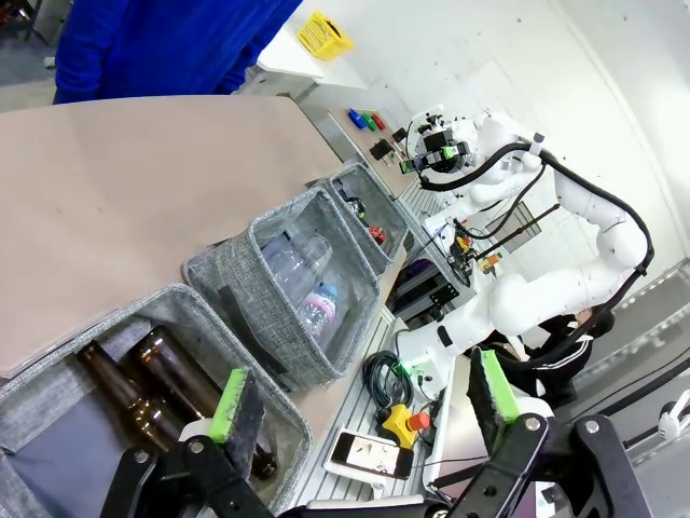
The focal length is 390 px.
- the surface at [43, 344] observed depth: 28.2 cm
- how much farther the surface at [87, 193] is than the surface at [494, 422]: 29.8 cm
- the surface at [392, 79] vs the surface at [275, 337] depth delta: 243.2 cm
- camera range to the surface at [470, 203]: 206.0 cm
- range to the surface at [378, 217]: 104.2 cm
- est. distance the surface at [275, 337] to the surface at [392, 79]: 292.8 cm
